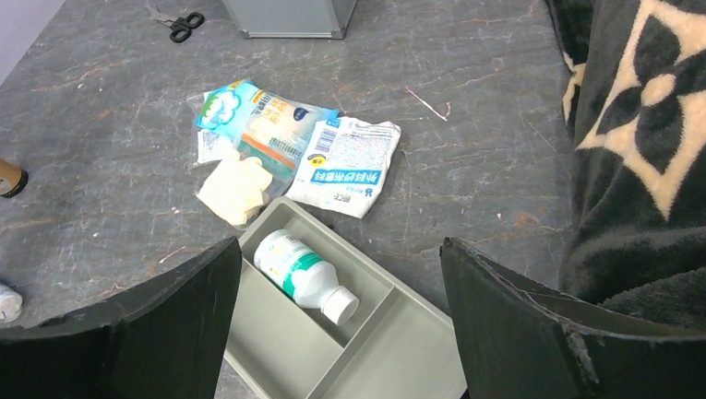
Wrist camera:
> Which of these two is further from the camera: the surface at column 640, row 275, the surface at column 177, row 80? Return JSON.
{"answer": "surface at column 177, row 80"}
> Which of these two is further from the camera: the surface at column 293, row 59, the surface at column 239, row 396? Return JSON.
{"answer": "surface at column 293, row 59"}
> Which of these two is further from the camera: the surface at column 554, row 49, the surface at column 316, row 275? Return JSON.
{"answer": "surface at column 554, row 49"}
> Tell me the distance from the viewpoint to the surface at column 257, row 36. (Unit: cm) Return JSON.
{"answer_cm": 56.4}
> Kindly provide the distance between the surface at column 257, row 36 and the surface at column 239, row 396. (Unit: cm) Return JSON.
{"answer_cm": 46.2}
